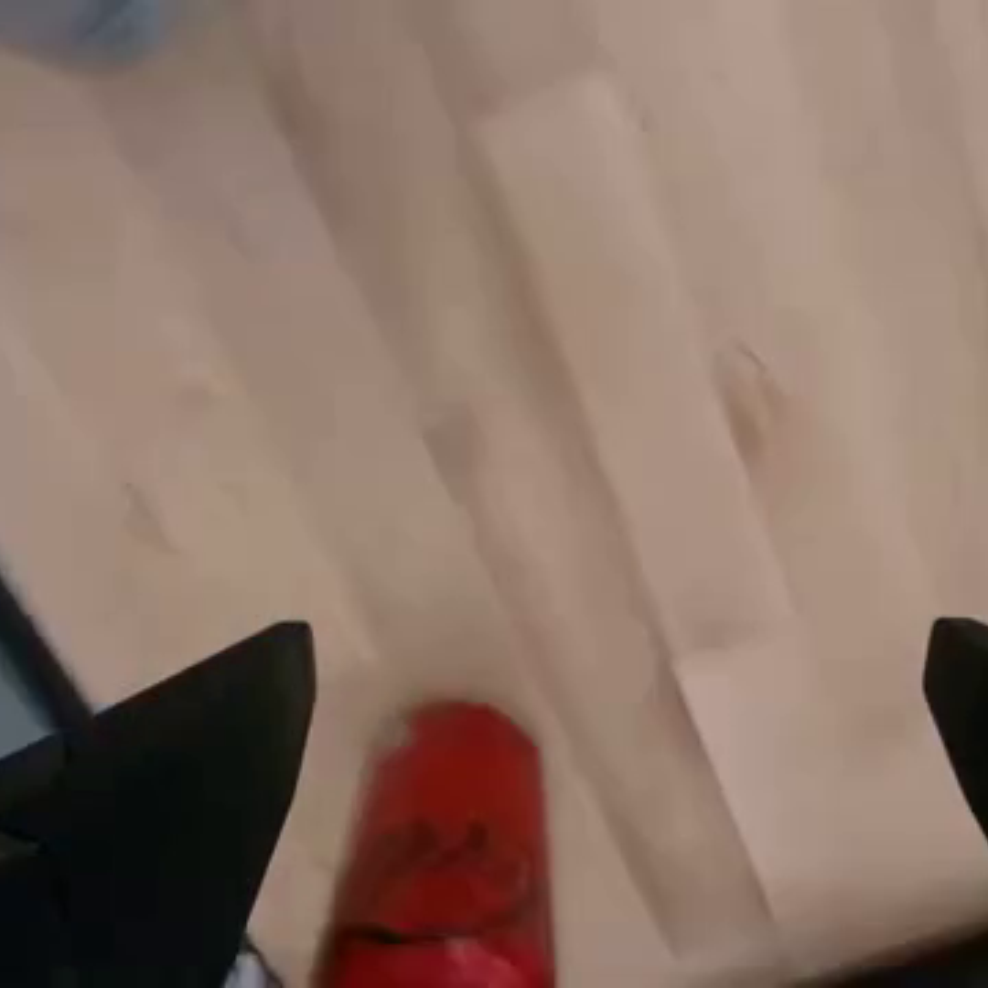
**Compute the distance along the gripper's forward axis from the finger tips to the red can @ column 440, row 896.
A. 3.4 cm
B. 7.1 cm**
B

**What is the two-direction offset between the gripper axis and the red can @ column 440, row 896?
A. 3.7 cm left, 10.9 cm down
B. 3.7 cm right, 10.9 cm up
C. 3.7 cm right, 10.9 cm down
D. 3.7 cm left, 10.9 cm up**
A

